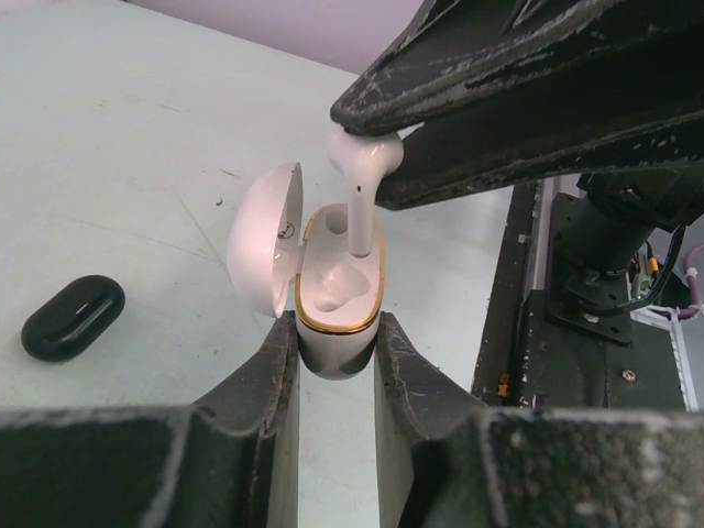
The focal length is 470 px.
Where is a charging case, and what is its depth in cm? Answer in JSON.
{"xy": [340, 277], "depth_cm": 11.8}
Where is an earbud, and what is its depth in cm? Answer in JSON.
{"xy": [366, 158], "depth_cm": 9.6}
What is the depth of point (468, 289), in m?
0.399
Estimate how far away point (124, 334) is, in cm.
31.1
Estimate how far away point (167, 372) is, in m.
0.297
